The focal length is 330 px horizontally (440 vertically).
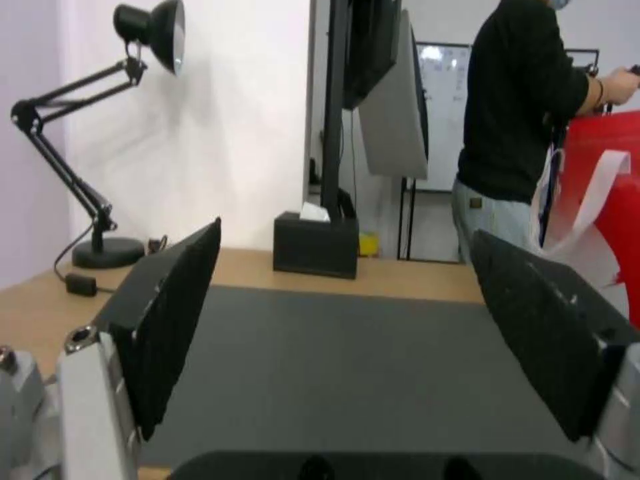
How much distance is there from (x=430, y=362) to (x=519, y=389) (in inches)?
4.45

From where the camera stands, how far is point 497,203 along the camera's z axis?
4.308 ft

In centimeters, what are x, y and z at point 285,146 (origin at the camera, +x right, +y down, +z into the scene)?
(-9.5, -19.4, 89.7)

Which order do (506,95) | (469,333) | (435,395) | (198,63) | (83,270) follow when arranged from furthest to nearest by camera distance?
(506,95)
(198,63)
(83,270)
(469,333)
(435,395)

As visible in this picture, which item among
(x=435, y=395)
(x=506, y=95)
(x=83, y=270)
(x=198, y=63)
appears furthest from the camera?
(x=506, y=95)

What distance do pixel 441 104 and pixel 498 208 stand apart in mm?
1737

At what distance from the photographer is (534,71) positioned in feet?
3.868

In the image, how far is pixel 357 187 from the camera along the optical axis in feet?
11.007

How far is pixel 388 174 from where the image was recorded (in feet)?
7.439

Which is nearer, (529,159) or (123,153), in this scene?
(123,153)

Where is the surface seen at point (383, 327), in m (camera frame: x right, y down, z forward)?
(0.108, 0.111, 0.549)

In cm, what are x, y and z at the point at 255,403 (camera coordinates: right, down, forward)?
(-7.1, 13.8, 36.1)

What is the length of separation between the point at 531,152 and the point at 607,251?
94.7 centimetres

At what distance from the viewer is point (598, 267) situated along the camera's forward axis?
47.9 cm

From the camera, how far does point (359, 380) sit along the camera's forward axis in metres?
0.414

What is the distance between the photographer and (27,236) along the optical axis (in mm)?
910

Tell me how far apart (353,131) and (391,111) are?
1278 millimetres

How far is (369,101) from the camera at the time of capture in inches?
84.86

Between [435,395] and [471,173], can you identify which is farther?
[471,173]

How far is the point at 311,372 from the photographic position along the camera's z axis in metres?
0.421

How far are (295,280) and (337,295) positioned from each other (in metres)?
0.113

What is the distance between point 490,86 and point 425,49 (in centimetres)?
166.8

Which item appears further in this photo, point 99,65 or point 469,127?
point 469,127
